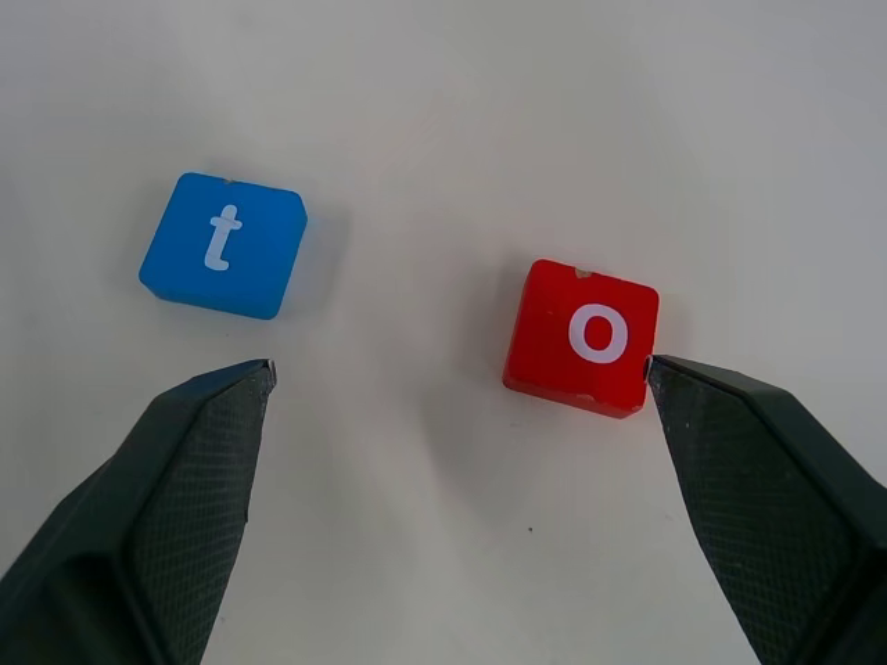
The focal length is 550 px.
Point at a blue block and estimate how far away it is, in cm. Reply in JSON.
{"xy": [223, 250], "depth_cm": 13.8}
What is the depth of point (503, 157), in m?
0.17
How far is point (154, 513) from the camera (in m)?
0.06
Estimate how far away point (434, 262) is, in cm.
15.6
